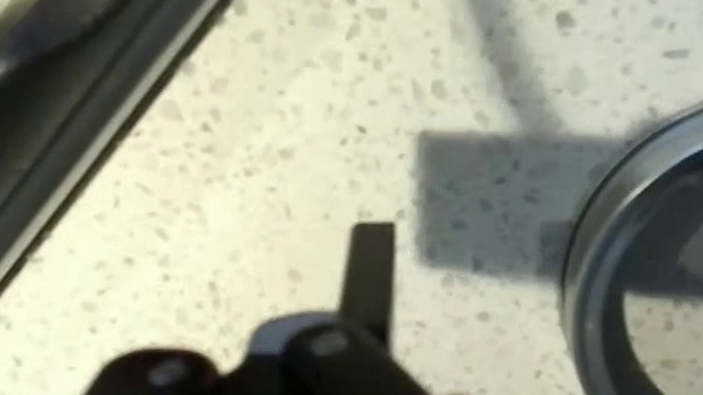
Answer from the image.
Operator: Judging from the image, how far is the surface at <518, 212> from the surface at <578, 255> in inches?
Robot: 0.6 inches
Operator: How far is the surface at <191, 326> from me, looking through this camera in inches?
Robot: 8.8 inches
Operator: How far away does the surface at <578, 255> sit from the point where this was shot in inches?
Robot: 7.7 inches
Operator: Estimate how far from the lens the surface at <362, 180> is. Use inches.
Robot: 8.0 inches
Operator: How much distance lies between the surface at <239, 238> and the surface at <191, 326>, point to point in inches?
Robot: 1.0 inches
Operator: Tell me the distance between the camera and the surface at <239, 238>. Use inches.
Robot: 8.3 inches
